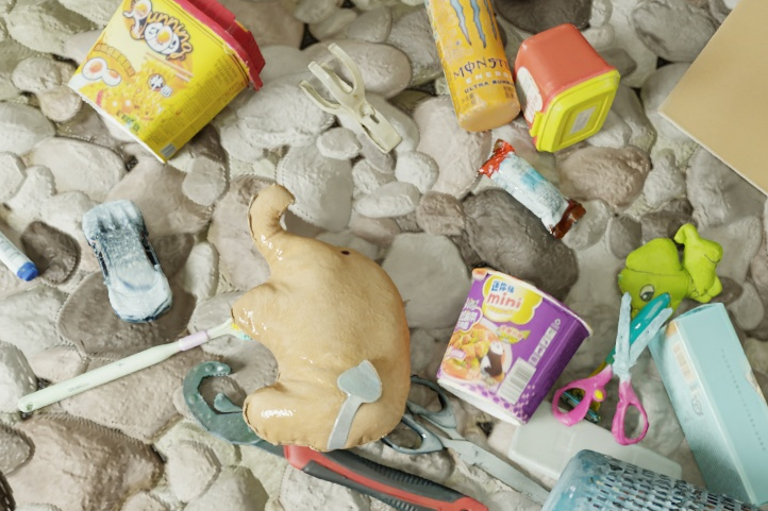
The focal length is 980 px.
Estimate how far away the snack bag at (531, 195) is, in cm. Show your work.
Opposite edges: (490, 155), (573, 226)
Physical size parallel to the image plane ≈ 9.8 cm
Apparent size = √((573 - 490)² + (226 - 155)²) = 109 px
Depth = focal length × physical size / apparent size = 980 × 9.8 / 109 = 88.1 cm
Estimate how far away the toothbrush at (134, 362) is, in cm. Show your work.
Opposite edges: (17, 404), (240, 328)
Physical size parallel to the image plane ≈ 18.9 cm
Apparent size = √((240 - 17)² + (404 - 328)²) = 236 px
Depth = focal length × physical size / apparent size = 980 × 18.9 / 236 = 78.5 cm
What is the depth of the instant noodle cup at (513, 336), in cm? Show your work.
Opposite edges: (539, 289), (471, 404)
Physical size parallel to the image plane ≈ 11.0 cm
Apparent size = √((539 - 471)² + (404 - 289)²) = 134 px
Depth = focal length × physical size / apparent size = 980 × 11.0 / 134 = 80.4 cm
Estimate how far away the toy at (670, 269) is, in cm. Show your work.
Opposite edges: (617, 283), (721, 283)
Physical size parallel to the image plane ≈ 9.4 cm
Apparent size = 721 - 617 = 104 px
Depth = focal length × physical size / apparent size = 980 × 9.4 / 104 = 88.6 cm
